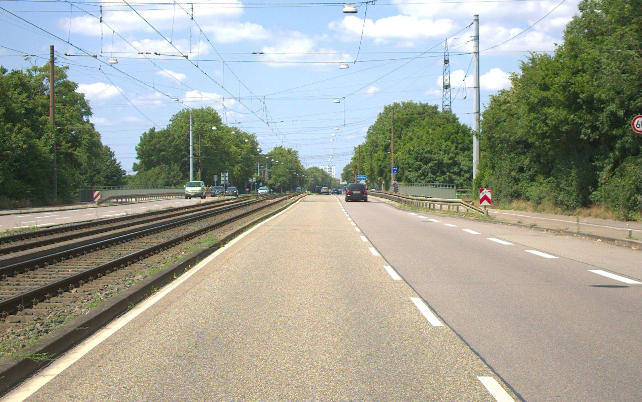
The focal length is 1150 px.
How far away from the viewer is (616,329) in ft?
39.9

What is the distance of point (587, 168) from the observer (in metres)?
49.2

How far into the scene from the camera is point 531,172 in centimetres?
6127

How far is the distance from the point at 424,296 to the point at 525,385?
6608 millimetres

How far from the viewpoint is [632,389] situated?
340 inches

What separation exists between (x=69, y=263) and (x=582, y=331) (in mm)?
12045

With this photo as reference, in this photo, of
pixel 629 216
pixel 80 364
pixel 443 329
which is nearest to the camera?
pixel 80 364

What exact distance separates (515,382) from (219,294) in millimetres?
7235

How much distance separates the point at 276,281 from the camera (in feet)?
58.1

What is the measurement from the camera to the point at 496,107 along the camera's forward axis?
70.2m

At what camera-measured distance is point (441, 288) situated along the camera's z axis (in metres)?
16.5

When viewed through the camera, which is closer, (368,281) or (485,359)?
(485,359)

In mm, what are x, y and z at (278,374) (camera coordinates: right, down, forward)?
(-324, 1399, 9136)

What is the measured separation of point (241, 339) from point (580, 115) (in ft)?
122

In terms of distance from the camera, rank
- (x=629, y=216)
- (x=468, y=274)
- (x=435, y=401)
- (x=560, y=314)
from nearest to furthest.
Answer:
(x=435, y=401)
(x=560, y=314)
(x=468, y=274)
(x=629, y=216)

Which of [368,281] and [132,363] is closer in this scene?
[132,363]

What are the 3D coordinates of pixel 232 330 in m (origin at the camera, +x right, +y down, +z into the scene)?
(-0.89, 1.37, 11.83)

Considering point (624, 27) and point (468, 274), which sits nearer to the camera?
point (468, 274)

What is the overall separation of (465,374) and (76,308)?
5.71 m

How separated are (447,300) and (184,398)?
7.26 m

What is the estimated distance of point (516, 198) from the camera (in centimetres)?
6132

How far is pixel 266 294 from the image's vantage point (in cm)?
1559

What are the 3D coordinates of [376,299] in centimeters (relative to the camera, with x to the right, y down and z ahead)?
(76, 133, 1502)
